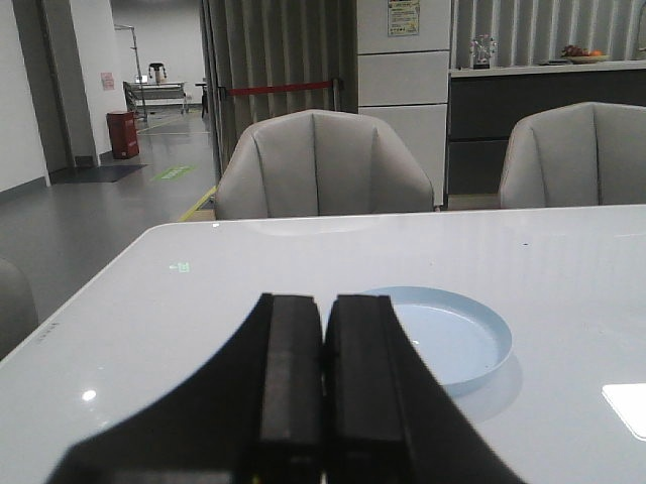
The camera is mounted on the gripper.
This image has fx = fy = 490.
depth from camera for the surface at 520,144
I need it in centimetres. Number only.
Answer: 103.4
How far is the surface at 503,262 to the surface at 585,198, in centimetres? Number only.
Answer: 50.5
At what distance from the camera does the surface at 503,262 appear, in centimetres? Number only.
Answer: 67.9
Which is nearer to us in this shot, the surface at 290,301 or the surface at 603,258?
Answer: surface at 290,301
